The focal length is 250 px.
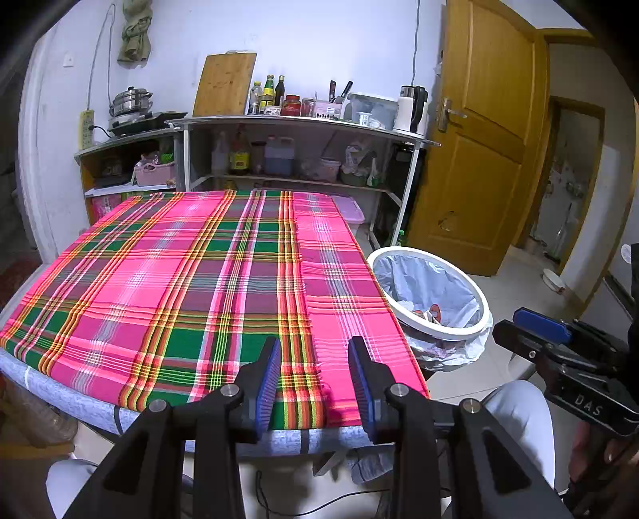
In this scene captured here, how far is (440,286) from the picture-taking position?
0.478 metres

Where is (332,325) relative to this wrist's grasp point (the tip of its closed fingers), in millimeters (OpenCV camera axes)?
(17, 14, 122)

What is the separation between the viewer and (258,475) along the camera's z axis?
1.516 ft

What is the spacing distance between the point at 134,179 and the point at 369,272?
1.216 meters

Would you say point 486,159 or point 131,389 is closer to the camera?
point 131,389

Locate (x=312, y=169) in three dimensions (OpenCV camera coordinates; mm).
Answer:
(-26, -578, 1206)

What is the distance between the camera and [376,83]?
3.437 ft

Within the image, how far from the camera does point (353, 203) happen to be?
118.0 cm

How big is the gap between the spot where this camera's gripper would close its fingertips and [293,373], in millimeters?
84

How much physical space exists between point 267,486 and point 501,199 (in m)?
1.735

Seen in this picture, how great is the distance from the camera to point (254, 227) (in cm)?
42.1

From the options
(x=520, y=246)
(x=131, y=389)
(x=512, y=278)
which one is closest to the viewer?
(x=131, y=389)

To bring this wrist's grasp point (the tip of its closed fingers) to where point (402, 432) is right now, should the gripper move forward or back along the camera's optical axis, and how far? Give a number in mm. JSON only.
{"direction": "back", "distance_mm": 72}

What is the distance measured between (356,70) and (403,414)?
1555 mm

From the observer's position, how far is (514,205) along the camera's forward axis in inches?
44.72

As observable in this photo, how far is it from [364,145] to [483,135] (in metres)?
0.676

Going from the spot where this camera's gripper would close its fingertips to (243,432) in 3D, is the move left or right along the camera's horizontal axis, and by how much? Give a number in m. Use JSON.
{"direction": "left", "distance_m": 0.023}

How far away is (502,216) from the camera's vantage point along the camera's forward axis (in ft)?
3.884

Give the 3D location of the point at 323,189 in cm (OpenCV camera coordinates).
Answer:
(3.5, -49.6, 129.9)

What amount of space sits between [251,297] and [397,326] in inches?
6.59

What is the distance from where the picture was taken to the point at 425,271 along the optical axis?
49.2 cm

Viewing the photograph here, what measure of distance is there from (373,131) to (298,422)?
1.052 m

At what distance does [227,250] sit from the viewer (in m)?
0.352

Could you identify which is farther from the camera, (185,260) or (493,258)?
(493,258)

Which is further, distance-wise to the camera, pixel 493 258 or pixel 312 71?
pixel 493 258

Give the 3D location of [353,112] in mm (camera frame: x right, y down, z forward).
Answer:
(176, -810, 989)

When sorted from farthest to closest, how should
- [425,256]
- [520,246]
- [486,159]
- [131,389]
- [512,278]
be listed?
1. [520,246]
2. [512,278]
3. [486,159]
4. [425,256]
5. [131,389]
